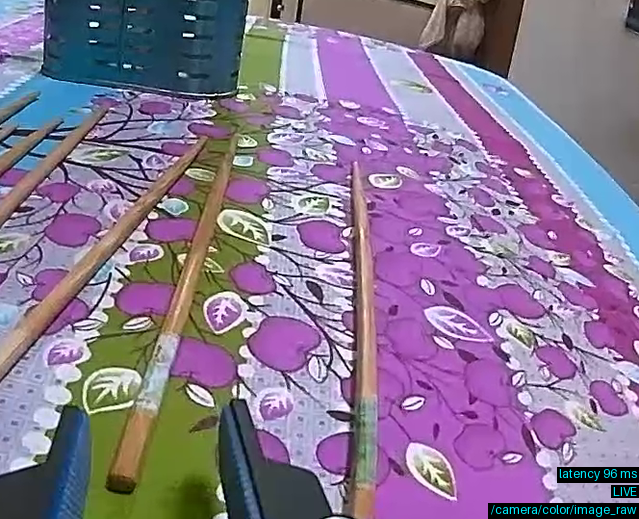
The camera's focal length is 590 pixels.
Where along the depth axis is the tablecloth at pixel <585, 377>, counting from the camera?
It's roughly 8.4 inches from the lens.
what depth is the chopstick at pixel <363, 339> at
7.6 inches from the camera.
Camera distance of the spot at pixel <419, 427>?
Close to 6.7 inches.
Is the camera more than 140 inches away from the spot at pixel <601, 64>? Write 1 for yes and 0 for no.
0
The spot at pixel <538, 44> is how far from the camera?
The spot at pixel <538, 44> sits about 59.2 inches away.
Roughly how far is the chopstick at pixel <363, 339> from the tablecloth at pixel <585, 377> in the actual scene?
~3.8 inches
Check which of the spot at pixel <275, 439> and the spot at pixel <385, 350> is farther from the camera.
The spot at pixel <385, 350> is the more distant one.
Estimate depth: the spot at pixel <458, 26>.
Maybe 61.2 inches.
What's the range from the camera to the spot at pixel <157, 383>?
Maybe 6.0 inches.
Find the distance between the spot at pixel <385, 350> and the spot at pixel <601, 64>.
Close to 67.2 inches.
